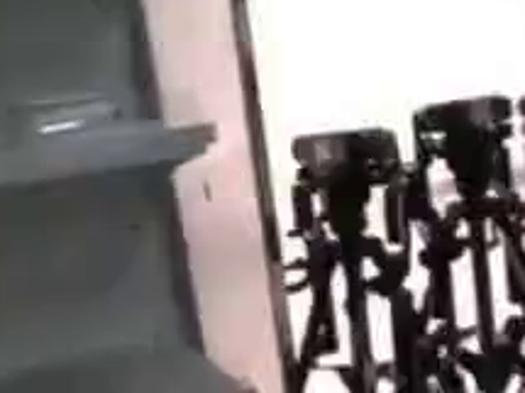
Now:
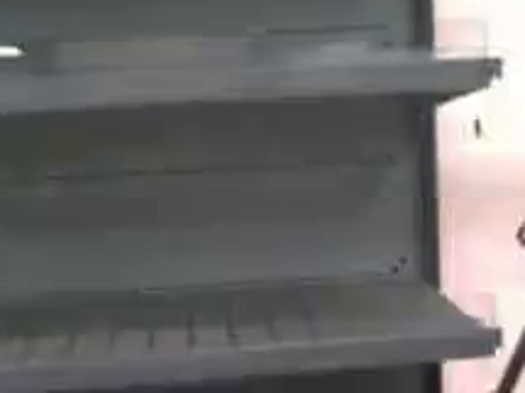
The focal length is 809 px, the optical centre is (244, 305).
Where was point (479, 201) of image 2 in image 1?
[226, 261]
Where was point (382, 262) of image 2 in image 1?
[141, 334]
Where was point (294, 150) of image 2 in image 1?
[33, 231]
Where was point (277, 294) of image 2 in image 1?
[36, 382]
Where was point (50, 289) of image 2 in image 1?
out of view
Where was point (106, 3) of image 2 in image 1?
out of view
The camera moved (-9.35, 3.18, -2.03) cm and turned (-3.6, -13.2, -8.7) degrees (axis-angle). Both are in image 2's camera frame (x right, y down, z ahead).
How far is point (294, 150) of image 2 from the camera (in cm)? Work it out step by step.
Match in image 1: (33, 231)
Lens distortion: small
Corrected for the turn = (33, 231) rotated by (3.6, 13.2, 8.7) degrees = (239, 166)
Shift in x = 239 - 294 = -55 px
Pixels from centre = 239 - 244 = -5 px
Depth = (focal length * move right - pixels from centre * move ahead) / shift = (809 * (-9.35) - (-5) * (-2.03)) / (-55) = (-7564.15 - 10.15) / (-55) = -7574.3 / (-55) = 137.7 cm
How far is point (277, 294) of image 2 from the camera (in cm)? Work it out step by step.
Match in image 1: (36, 382)
Lens distortion: small
Corrected for the turn = (36, 382) rotated by (3.6, 13.2, 8.7) degrees = (221, 312)
Shift in x = 221 - 277 = -56 px
Pixels from centre = 221 - 244 = -23 px
Depth = (focal length * move right - pixels from centre * move ahead) / shift = (809 * (-9.35) - (-23) * (-2.03)) / (-56) = (-7564.15 - 46.69) / (-56) = -7610.84 / (-56) = 135.9 cm
